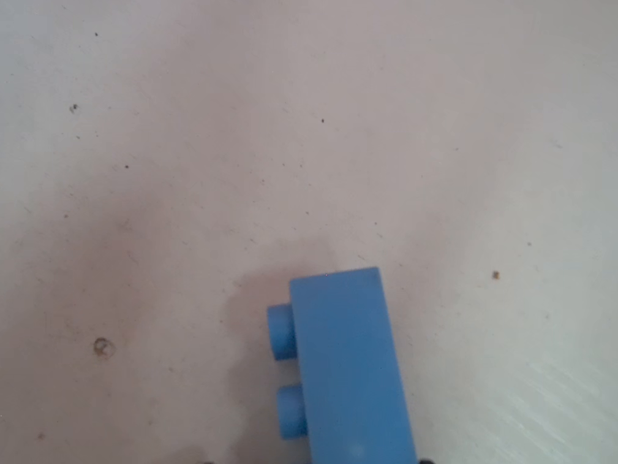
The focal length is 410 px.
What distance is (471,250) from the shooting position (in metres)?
0.122

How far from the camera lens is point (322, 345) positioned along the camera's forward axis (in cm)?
8.0

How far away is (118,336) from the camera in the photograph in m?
0.108

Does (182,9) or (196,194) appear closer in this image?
(196,194)

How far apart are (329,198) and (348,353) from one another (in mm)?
56

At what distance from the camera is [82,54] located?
0.461 feet

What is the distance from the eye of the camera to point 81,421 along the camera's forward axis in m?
0.100

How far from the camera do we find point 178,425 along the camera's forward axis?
101 millimetres

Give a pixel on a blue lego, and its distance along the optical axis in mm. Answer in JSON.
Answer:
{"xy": [350, 406], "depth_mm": 76}

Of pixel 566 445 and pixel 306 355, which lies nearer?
pixel 306 355

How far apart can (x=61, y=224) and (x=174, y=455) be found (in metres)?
0.069

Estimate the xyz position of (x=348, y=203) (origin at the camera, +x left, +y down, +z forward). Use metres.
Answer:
(-0.012, -0.008, 0.126)

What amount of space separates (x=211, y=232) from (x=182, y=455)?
2.18 inches

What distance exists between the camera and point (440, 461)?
0.330 feet

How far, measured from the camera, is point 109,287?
0.369 feet

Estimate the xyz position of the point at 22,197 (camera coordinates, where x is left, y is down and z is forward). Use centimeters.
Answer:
(8.3, -0.9, 12.1)

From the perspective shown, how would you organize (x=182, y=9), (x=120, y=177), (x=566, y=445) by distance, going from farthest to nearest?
(x=182, y=9) > (x=120, y=177) > (x=566, y=445)
